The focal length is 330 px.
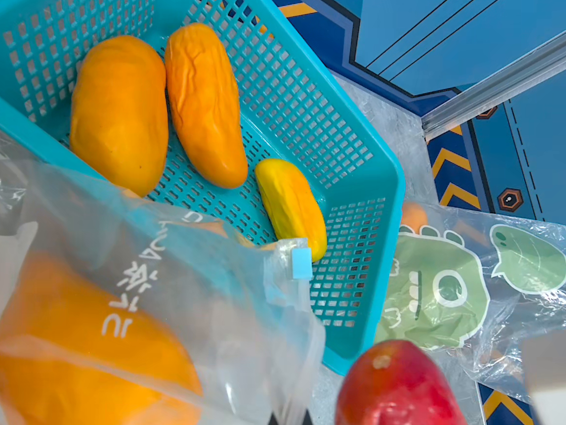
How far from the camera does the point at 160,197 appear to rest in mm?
321

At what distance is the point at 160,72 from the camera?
0.307 meters

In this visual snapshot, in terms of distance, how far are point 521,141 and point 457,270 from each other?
16.12 inches

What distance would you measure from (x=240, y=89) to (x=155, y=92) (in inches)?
5.18

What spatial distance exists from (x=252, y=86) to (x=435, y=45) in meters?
0.388

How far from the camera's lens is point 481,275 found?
1.344 ft

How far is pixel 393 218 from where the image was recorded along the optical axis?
0.374 m

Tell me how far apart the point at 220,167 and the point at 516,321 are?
0.412 metres

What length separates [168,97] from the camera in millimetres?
329

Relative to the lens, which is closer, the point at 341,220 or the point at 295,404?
the point at 295,404

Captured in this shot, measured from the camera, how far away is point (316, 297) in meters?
0.357

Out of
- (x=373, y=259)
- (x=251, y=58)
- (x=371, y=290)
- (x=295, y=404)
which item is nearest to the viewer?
(x=295, y=404)

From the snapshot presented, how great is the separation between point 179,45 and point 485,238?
43.2 centimetres

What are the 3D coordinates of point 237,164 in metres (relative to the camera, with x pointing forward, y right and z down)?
(0.334, -0.045, -0.044)

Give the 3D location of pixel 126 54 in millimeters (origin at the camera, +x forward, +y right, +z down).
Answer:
(277, -125, -118)

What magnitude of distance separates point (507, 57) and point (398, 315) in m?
0.546

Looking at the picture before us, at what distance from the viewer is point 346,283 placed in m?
0.347

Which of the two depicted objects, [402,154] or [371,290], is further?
[402,154]

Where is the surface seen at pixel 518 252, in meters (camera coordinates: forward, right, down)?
(0.430, 0.318, 0.051)

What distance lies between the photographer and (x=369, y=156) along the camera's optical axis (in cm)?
41.2

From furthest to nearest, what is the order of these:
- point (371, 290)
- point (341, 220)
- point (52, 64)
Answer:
point (341, 220)
point (371, 290)
point (52, 64)

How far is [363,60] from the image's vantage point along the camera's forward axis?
1.983 feet

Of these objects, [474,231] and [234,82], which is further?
[474,231]
